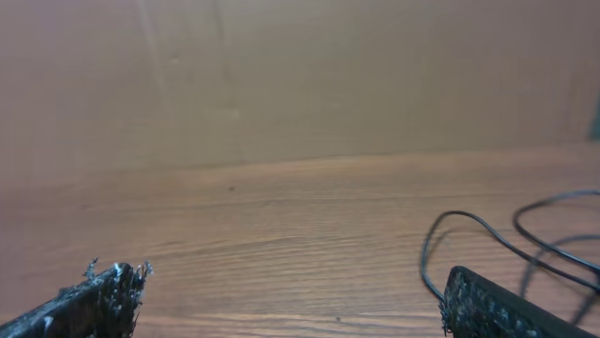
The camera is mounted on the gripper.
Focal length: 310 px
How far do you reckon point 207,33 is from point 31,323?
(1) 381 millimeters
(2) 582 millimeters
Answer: 2
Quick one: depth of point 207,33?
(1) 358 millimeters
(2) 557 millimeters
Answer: 2
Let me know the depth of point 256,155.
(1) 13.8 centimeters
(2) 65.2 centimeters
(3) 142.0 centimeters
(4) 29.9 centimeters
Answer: 2
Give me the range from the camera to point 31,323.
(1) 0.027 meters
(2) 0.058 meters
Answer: 2
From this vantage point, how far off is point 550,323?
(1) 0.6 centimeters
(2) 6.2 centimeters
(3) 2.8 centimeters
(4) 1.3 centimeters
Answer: 2
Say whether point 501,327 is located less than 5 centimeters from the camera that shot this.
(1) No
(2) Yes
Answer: 1
